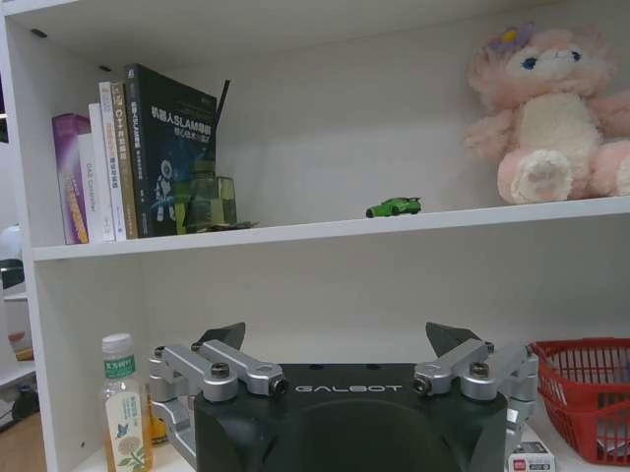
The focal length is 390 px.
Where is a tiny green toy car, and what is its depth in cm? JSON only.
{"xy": [399, 206], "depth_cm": 49.6}
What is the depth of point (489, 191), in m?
0.65
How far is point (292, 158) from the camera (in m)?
0.72
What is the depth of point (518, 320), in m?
0.66
